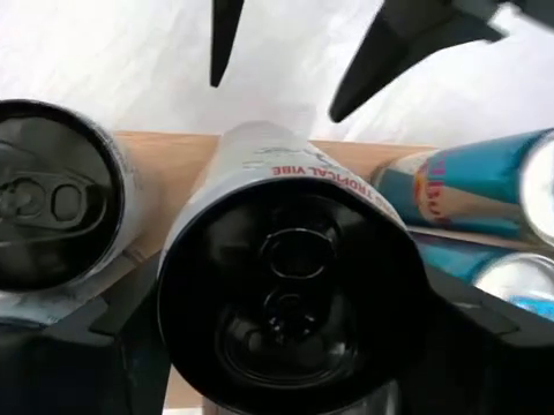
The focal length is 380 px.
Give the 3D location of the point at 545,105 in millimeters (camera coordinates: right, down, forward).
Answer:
(257, -98, 384)

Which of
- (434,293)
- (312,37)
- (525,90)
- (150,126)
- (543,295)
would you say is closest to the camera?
(434,293)

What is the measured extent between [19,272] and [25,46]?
10.15 inches

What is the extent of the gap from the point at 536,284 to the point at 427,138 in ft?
0.707

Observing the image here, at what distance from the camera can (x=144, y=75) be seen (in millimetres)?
294

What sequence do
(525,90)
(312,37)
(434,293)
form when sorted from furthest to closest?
(525,90), (312,37), (434,293)

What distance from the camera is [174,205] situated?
0.254m

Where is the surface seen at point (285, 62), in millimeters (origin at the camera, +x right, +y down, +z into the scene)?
(7, -124, 321)

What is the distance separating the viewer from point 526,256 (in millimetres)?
162

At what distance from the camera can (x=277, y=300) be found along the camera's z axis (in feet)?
0.260

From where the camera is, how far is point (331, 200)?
0.263 ft

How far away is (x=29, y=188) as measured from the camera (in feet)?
0.322

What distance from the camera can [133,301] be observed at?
6.8 cm

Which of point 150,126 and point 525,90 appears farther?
point 525,90

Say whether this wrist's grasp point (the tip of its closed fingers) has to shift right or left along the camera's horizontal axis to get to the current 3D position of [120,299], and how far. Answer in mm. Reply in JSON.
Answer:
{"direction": "left", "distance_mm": 30}

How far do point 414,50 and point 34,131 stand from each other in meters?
0.154

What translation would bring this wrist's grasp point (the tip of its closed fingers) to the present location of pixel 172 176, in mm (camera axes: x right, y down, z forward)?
(-73, -40, 145)

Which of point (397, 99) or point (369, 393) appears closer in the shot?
point (369, 393)

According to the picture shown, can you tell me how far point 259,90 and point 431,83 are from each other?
6.30 inches

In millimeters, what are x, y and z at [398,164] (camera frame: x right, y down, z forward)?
(85, -30, 272)

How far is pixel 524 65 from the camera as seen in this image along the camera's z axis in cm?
37.7

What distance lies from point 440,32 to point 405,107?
0.195 metres

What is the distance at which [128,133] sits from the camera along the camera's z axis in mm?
254

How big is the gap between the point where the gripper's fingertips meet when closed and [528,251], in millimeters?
117

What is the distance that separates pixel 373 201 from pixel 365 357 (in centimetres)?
3.4

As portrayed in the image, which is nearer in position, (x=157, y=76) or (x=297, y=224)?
(x=297, y=224)

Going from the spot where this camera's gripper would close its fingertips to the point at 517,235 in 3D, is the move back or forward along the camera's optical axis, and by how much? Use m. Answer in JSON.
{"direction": "forward", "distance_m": 0.063}
